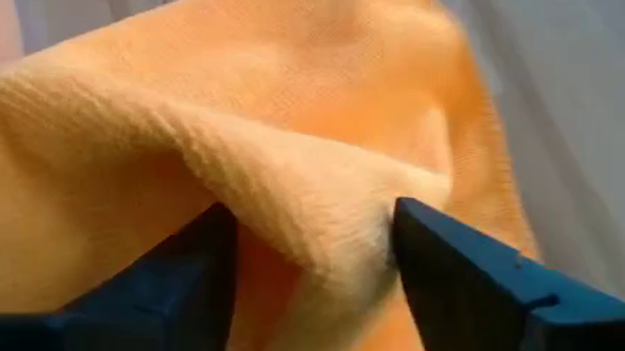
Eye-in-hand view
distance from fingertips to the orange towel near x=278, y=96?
~1.9 inches
